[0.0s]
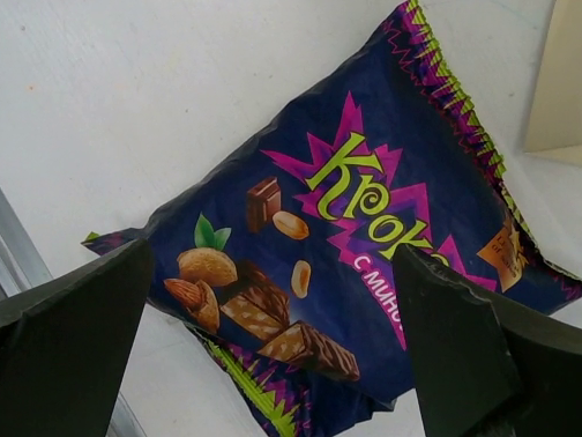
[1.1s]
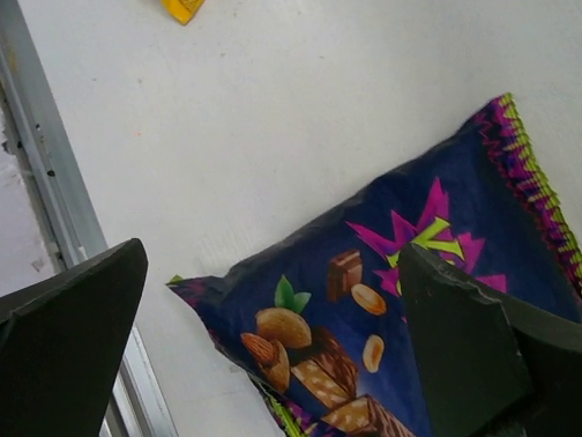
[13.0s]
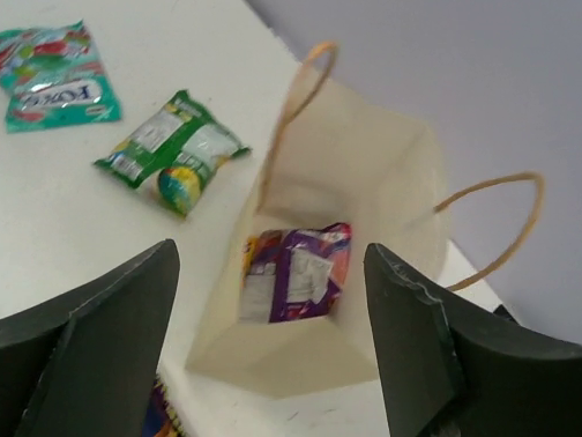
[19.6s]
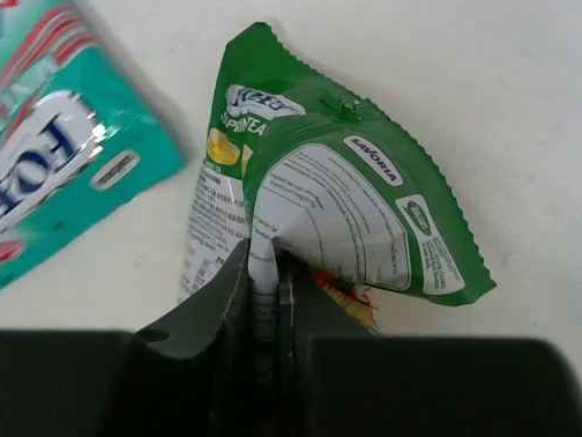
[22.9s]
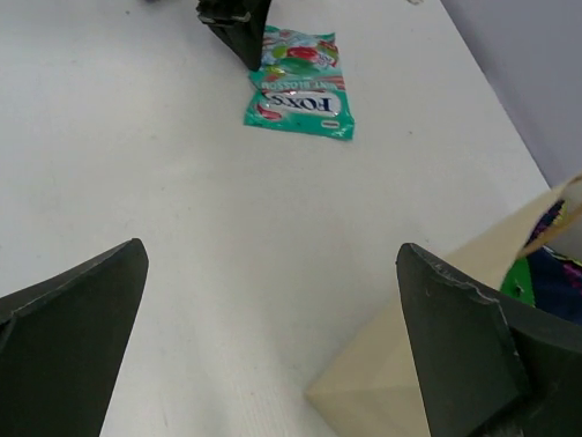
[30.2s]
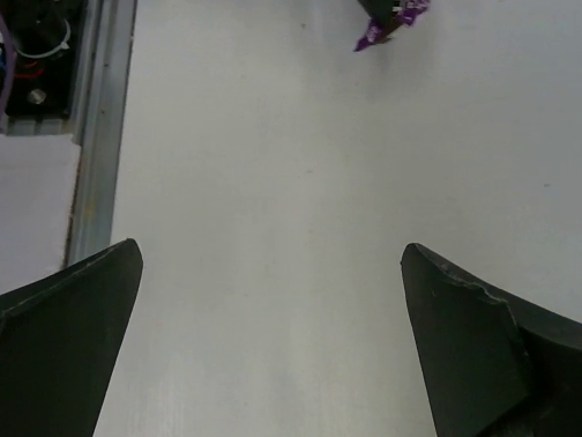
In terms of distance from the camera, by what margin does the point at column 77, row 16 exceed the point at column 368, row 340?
Around 12.2 cm deeper.
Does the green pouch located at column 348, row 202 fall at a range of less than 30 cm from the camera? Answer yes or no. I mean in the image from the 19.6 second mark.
yes
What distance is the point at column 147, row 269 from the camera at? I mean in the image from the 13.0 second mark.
The camera is 11.7 cm from the point at column 147, row 269.
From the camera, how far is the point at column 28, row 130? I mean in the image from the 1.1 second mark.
34.8 cm, roughly.
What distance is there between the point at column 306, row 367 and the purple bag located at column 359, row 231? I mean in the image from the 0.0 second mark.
I get 7.1 cm.
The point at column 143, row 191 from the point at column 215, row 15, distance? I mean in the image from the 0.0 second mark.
About 12.3 cm apart.
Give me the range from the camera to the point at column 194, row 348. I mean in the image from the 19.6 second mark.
I'd estimate 6.6 cm.
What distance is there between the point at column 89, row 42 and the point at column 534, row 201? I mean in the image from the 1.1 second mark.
Roughly 33.4 cm.
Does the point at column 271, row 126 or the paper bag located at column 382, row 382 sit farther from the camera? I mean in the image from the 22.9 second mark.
The point at column 271, row 126 is more distant.
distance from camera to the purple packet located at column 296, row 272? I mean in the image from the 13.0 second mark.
Depth: 46.4 cm.
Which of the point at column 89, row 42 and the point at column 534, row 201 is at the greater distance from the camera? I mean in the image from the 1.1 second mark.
Probably the point at column 89, row 42.
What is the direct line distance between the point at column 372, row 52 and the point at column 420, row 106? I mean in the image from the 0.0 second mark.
approx 4.0 cm
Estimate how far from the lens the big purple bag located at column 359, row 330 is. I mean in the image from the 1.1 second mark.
That's 23.0 cm.
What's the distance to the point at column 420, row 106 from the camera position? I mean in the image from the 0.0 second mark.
Depth: 23.6 cm.
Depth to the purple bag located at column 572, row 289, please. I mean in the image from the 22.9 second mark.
31.9 cm, roughly.
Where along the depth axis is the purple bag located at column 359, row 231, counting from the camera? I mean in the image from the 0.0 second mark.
I'd estimate 22.1 cm.
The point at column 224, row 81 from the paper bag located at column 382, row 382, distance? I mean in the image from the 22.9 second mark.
I'd say 42.5 cm.
